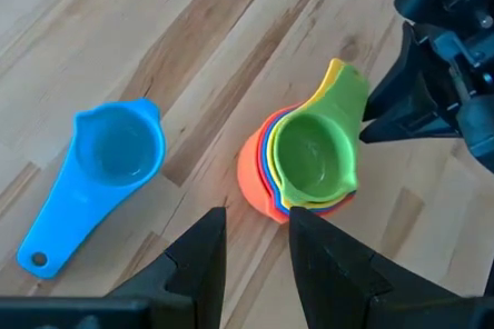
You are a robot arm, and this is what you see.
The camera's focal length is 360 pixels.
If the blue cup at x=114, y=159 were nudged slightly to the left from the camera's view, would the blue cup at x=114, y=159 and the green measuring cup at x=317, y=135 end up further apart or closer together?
further apart
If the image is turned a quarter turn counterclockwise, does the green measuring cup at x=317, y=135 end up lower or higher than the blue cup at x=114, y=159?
higher
